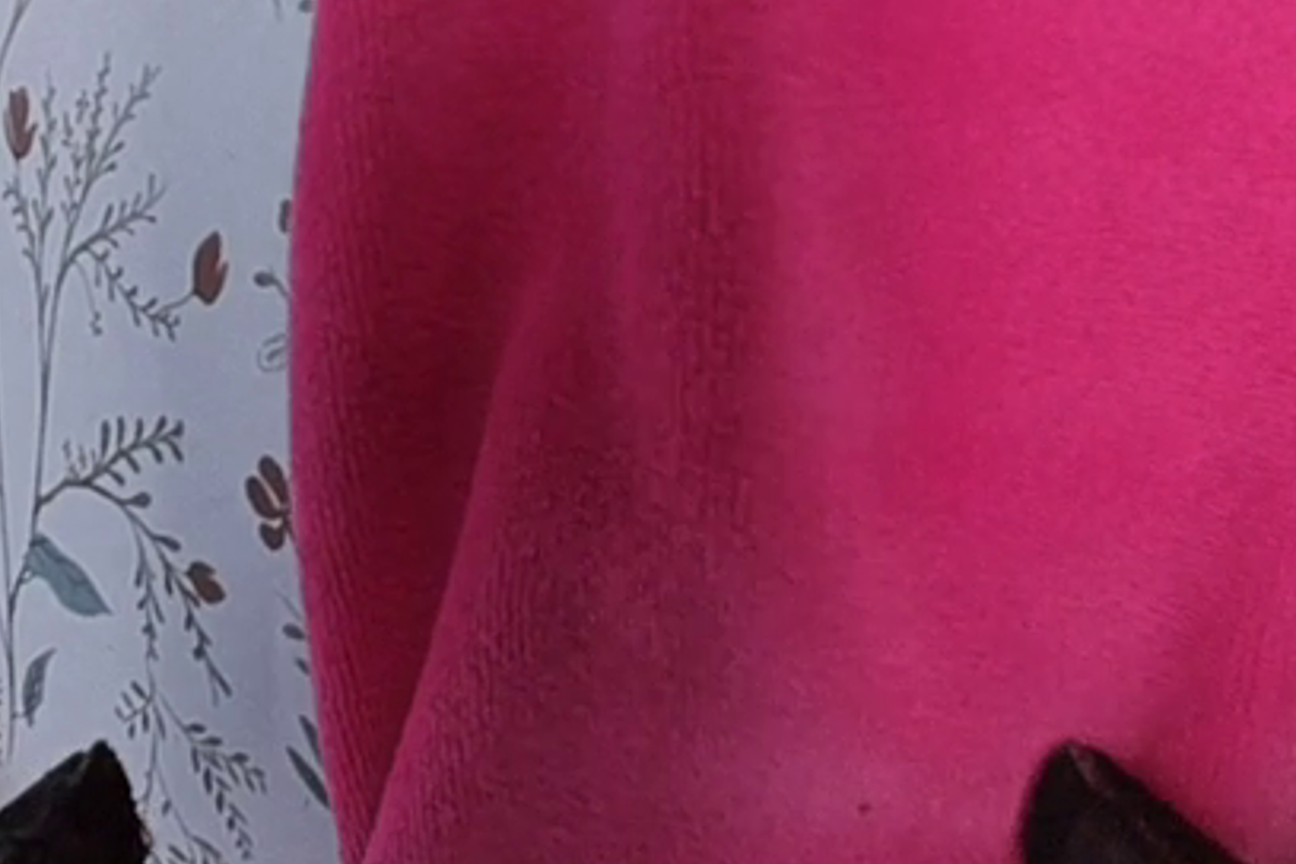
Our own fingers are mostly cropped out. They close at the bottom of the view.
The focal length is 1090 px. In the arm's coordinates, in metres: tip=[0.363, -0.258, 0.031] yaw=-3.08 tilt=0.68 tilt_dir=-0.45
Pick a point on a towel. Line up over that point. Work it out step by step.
Towel: pixel (954, 166)
Where the gripper would land: (688, 740)
Error right in the image ≈ 0.023 m
Error up in the image ≈ 0.061 m
Image right, in the arm's axes = (cos(yaw), sin(yaw)) = (cos(-3.08), sin(-3.08)) = (-0.998, -0.062)
Image up, in the arm's axes = (-sin(yaw), cos(yaw)) = (0.062, -0.998)
Move = error right × image right + error up × image up = 0.023 × (-0.998, -0.062) + 0.061 × (0.062, -0.998) = (-0.019, -0.062) m
New position = tip + move = (0.363, -0.258) + (-0.019, -0.062) = (0.344, -0.320) m
Distance to move = √((-0.019)² + (-0.062)²) = 0.065 m
Lined up before moving (within 0.02 m)? 0.065 ≥ 0.02, so no
